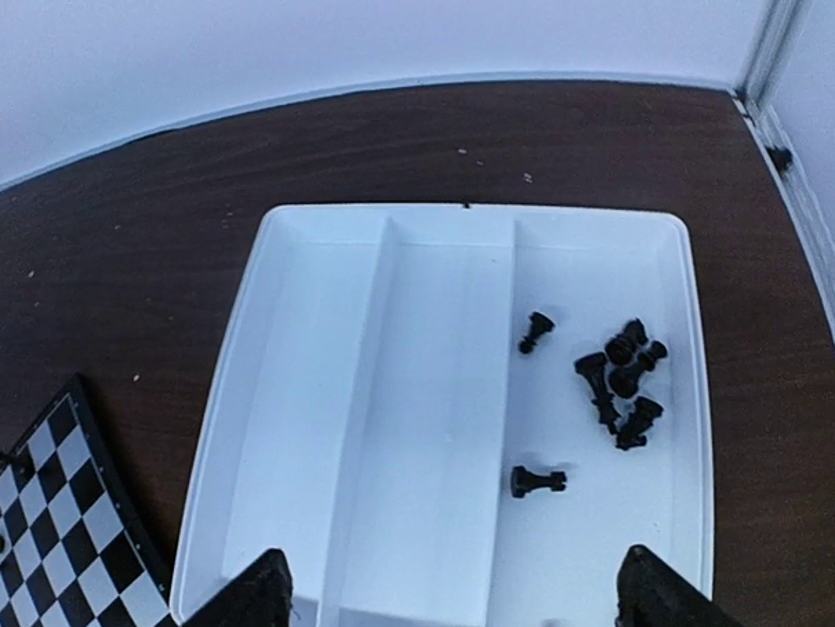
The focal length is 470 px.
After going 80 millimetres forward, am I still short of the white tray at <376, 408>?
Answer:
Yep.
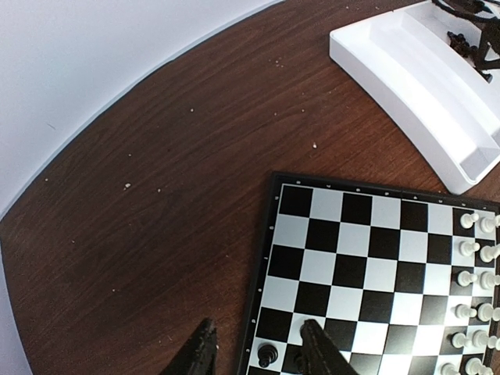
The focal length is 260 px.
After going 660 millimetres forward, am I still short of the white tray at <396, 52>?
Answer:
Nope.
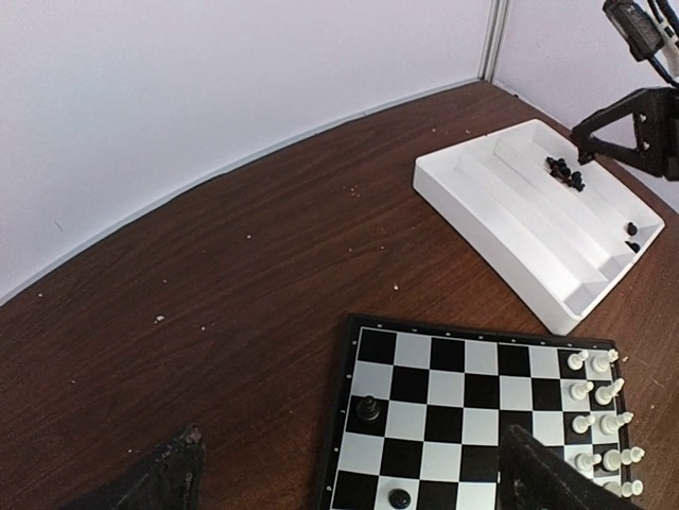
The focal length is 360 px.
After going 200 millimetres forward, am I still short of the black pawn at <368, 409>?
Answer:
Nope.
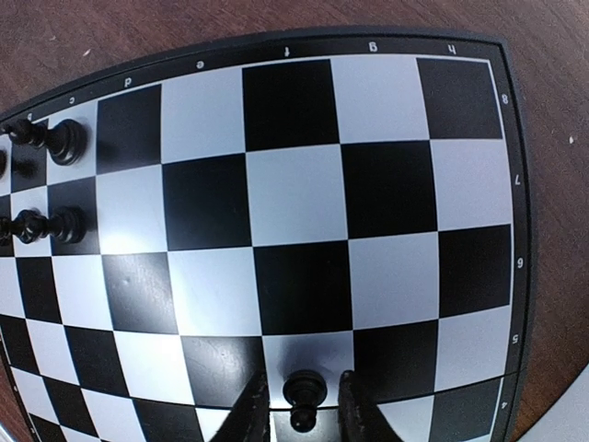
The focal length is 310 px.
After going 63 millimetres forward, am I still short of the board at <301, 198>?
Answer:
Nope.
